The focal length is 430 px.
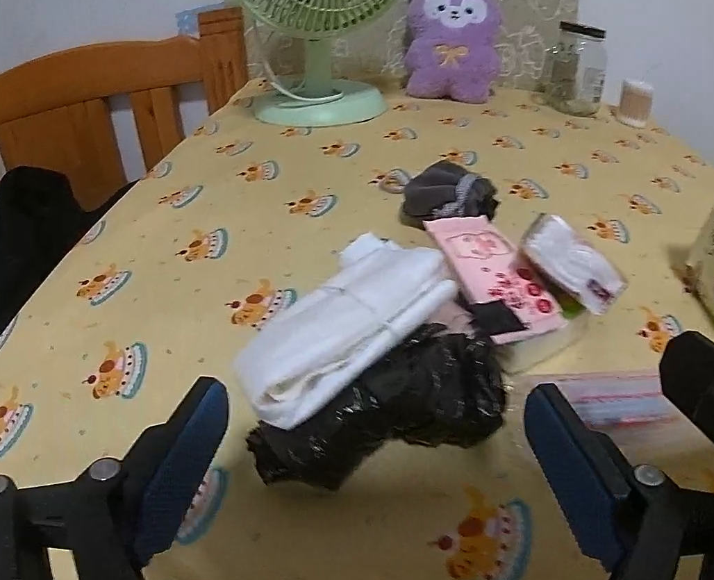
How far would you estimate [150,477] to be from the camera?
72mm

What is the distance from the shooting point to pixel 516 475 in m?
0.152

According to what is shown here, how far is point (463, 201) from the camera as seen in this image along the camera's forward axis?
0.855 ft

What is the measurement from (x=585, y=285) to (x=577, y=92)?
1.624 ft

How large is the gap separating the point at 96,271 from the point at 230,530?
0.208 metres

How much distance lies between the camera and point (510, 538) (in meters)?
0.131

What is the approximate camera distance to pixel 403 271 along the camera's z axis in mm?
160

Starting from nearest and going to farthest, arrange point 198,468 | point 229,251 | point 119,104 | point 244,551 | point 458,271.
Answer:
point 198,468 → point 244,551 → point 458,271 → point 229,251 → point 119,104

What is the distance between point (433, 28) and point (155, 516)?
24.30 inches

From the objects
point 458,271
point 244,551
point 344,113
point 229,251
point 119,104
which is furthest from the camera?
point 119,104

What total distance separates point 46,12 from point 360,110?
2.333ft

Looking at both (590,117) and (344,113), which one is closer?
(344,113)

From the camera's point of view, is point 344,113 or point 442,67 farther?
point 442,67

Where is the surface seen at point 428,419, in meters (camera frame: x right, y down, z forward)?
(0.026, 0.048, 0.151)

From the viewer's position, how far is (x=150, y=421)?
0.566 ft

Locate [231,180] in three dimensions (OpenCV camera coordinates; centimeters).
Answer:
(-11.0, -9.4, 35.4)

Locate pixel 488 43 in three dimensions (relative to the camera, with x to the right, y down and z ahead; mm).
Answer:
(184, -347, 513)

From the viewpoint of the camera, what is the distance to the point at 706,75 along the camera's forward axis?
53.7 cm

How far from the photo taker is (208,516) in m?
0.140

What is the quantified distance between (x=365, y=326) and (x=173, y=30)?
71.6cm

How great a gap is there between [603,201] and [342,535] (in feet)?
1.108

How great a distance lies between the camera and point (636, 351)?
197 mm

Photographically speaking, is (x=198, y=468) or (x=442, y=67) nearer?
(x=198, y=468)
